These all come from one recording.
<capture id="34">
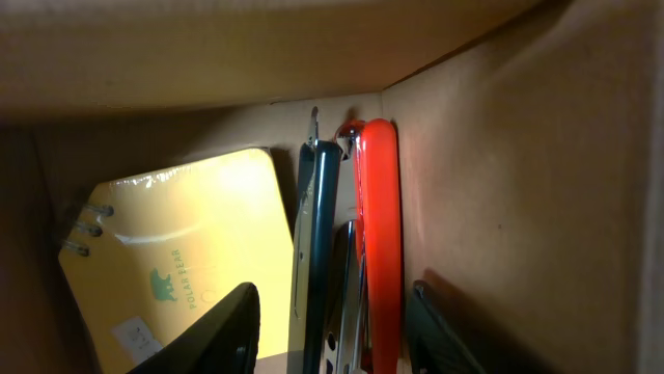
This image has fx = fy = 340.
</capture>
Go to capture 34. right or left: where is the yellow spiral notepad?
left
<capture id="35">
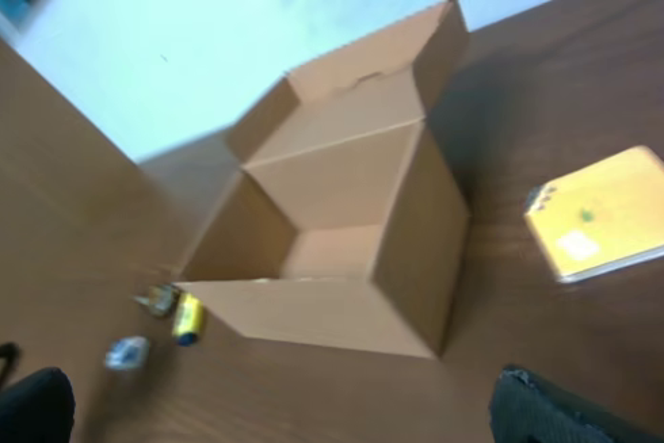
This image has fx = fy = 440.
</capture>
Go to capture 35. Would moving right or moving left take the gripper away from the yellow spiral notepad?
left
